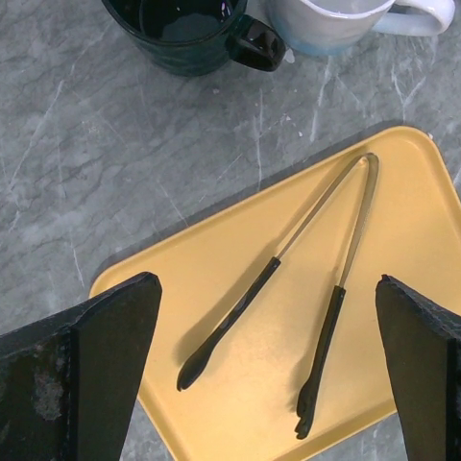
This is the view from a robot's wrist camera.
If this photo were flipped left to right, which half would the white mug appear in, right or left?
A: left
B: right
A
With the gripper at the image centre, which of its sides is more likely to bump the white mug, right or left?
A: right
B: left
A
